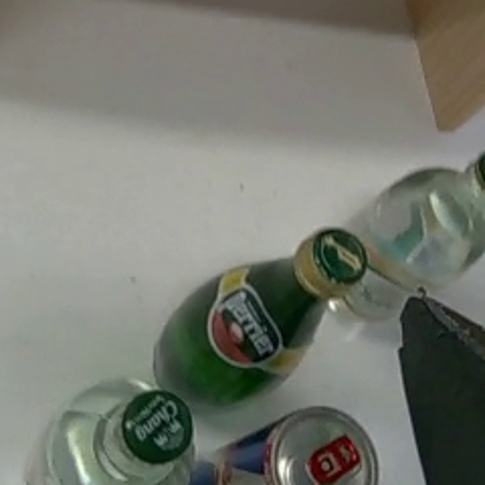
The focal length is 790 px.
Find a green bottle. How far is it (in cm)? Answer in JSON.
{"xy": [241, 332], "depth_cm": 36.9}
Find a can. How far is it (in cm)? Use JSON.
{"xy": [304, 473], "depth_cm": 33.6}
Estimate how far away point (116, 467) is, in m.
0.30
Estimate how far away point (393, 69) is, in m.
0.63
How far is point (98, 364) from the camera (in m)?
0.46
